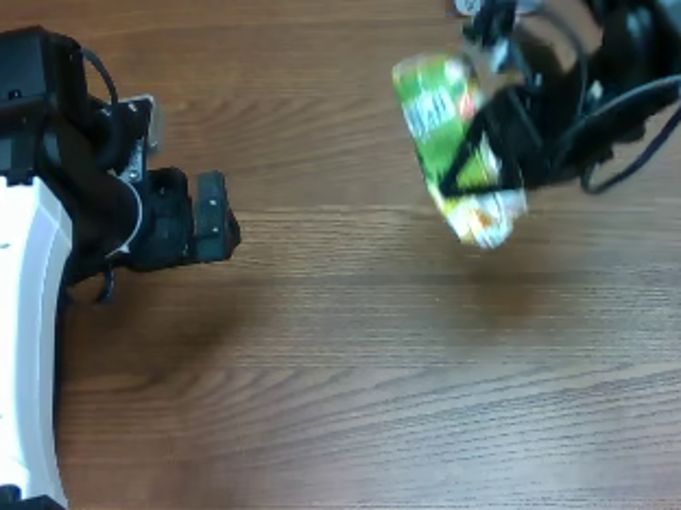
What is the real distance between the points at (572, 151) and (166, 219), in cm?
28.5
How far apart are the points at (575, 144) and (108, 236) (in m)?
0.308
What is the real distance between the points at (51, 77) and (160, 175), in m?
0.114
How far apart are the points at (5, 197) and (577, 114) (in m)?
0.332
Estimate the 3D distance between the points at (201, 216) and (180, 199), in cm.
2.4
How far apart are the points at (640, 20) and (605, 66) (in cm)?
9.6
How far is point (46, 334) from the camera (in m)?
0.498
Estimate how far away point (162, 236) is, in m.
0.694
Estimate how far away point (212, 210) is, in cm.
71.4
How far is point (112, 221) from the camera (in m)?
0.644
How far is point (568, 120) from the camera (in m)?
0.627
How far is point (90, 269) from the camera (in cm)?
69.9
